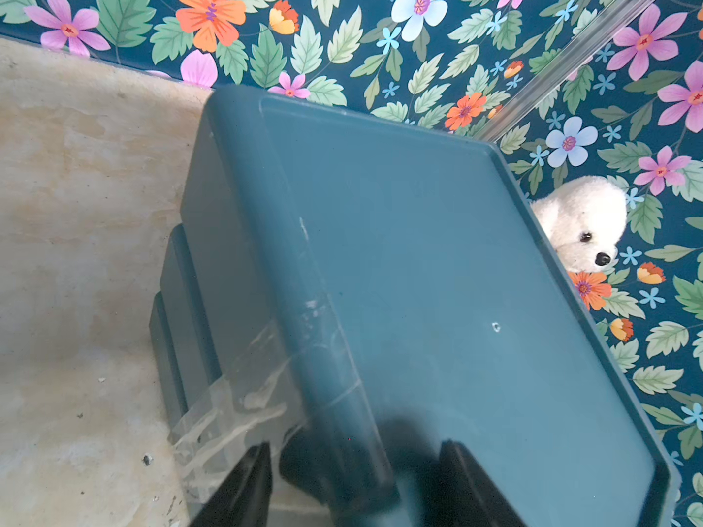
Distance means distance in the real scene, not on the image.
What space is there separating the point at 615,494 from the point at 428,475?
0.111m

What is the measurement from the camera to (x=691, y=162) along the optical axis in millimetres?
510

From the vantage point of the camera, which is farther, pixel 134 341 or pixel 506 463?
pixel 134 341

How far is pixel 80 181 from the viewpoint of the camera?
11.13 inches

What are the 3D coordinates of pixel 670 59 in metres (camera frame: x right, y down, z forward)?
(0.511, -0.305, 0.521)

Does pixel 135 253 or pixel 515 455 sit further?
pixel 135 253

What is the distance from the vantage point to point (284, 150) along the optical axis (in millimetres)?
121

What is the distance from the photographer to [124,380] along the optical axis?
0.238m

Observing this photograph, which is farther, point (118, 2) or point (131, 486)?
point (118, 2)

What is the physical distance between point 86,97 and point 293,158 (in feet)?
1.050

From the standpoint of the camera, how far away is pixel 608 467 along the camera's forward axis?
14.3 centimetres

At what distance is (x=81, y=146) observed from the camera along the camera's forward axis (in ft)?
0.970

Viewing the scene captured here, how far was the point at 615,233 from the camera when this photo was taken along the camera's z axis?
432mm

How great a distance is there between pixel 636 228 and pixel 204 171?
71.5 cm

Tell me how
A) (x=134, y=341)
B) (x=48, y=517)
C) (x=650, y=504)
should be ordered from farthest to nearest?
(x=134, y=341) → (x=48, y=517) → (x=650, y=504)

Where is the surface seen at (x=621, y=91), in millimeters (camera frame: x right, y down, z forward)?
(474, -282, 572)

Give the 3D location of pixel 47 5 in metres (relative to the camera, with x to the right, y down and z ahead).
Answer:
(-0.282, -0.224, 0.320)

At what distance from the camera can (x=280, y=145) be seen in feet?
0.398

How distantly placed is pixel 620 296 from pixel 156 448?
73.5 cm

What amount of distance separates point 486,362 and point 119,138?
14.22 inches

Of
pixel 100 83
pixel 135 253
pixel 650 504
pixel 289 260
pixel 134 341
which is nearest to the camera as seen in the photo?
pixel 289 260

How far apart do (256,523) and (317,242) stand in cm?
7.5

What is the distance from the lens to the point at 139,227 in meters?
0.291
